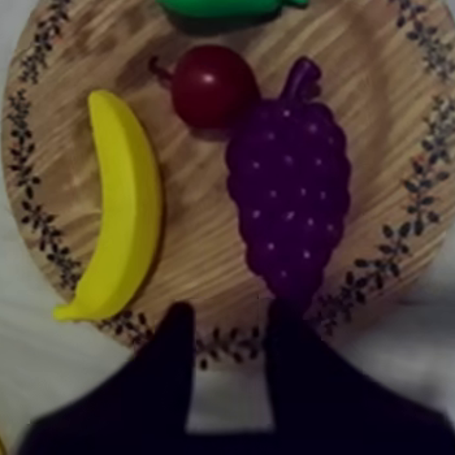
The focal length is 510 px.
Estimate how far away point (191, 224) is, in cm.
32.2
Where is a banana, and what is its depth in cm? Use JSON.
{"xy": [115, 273], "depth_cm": 29.8}
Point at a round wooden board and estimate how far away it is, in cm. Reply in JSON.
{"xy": [376, 33], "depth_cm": 27.6}
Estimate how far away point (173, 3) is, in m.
0.276
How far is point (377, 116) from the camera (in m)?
0.281
